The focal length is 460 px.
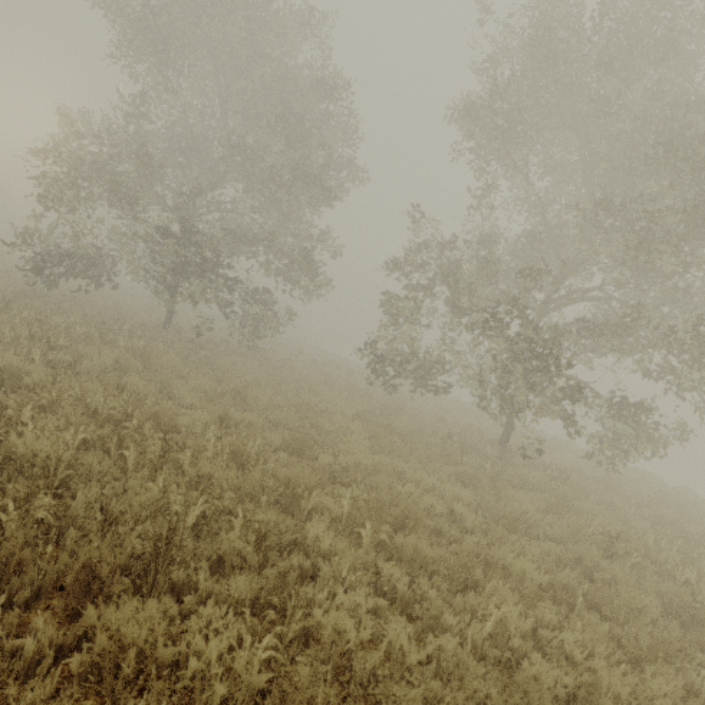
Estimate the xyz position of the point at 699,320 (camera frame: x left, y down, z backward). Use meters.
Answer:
(-7.29, -0.63, -9.30)

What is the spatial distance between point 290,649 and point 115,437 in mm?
3672

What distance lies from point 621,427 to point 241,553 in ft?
37.0

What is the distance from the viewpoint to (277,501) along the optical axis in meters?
6.77

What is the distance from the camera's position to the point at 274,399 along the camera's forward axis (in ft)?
41.1

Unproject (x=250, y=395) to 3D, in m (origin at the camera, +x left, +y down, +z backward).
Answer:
(2.56, 1.16, -11.84)

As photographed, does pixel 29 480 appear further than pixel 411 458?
No

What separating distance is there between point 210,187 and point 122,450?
1462 cm

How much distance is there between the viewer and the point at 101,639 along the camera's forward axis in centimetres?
280

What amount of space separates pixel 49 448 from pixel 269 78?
59.9ft

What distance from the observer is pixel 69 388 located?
7.46 m

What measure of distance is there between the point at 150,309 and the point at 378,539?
76.4 ft

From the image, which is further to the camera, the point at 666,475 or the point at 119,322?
the point at 666,475

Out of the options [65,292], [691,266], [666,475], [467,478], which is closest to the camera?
[467,478]

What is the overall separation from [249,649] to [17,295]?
19.0 meters

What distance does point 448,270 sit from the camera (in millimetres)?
15022

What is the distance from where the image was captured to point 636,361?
11.4 metres

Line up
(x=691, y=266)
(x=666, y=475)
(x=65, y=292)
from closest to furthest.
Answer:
(x=691, y=266) → (x=65, y=292) → (x=666, y=475)

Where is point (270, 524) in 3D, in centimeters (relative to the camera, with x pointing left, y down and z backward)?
(84, 182, -474)

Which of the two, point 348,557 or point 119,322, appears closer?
point 348,557

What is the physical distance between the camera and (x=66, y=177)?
16.2m

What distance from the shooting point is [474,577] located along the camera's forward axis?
17.7ft

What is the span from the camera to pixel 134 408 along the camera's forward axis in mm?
7155
